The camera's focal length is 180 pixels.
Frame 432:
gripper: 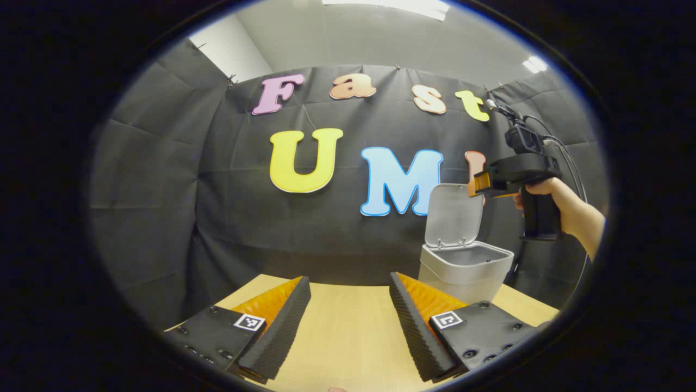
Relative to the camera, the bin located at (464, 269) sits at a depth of 267 millimetres.
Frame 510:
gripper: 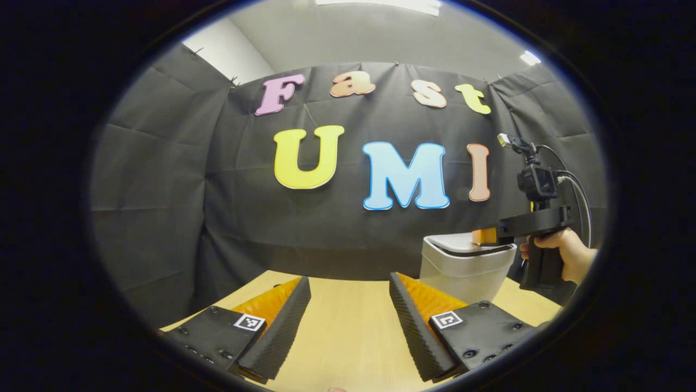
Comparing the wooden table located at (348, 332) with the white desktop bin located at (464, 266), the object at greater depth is the wooden table.
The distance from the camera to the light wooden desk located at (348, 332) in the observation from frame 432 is 389 millimetres.
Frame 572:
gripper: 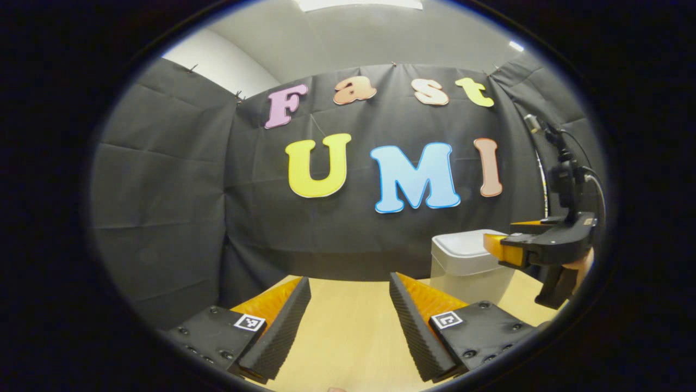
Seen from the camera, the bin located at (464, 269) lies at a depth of 271 millimetres.
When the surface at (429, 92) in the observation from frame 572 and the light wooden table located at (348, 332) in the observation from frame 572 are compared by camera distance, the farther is the surface at (429, 92) in the observation from frame 572.
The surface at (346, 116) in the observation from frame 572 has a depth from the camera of 818 millimetres.
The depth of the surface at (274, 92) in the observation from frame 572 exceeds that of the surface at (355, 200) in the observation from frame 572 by 191 millimetres.
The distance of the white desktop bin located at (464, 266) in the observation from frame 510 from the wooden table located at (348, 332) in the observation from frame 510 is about 386 millimetres.
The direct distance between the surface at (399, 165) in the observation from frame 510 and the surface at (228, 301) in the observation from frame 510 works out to 953 millimetres.
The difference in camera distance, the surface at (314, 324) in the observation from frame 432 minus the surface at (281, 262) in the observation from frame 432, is -328 millimetres.
